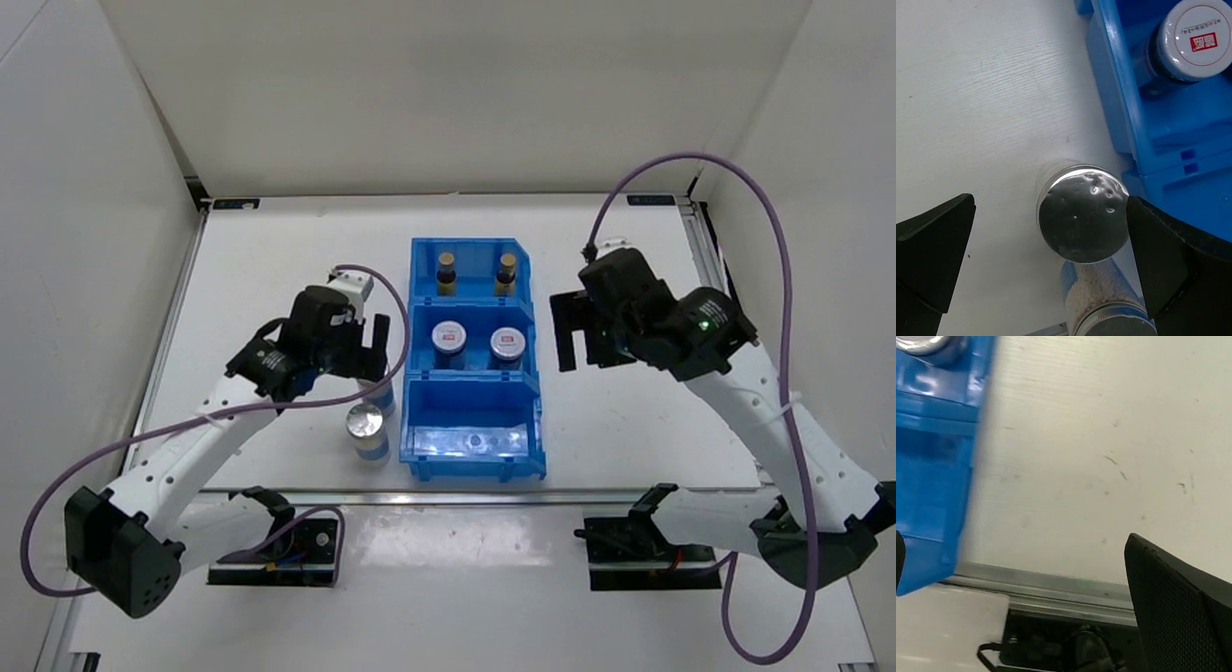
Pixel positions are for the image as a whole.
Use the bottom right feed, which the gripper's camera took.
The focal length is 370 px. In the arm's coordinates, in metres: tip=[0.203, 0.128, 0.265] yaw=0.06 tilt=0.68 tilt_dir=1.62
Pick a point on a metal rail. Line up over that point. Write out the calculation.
Metal rail: pixel (1104, 589)
Going straight down, the gripper lands at: (1021, 467)
Gap right in the image ≈ 0.100 m
Gap up in the image ≈ -0.143 m
Image right, in the arm's axes = (cos(yaw), sin(yaw)) = (cos(0.06), sin(0.06)) = (0.998, 0.060)
Image up, in the arm's axes = (-sin(yaw), cos(yaw)) = (-0.060, 0.998)
Move = gap right * image right + gap up * image up = 0.100 * (0.998, 0.060) + (-0.143) * (-0.060, 0.998) = (0.108, -0.137) m
New position = tip + move = (0.203, 0.128) + (0.108, -0.137) = (0.311, -0.009) m
Distance to move = sqrt(0.108^2 + (-0.137)^2) = 0.174 m
Lined up already (within 0.02 m)? 0.174 >= 0.02, so no
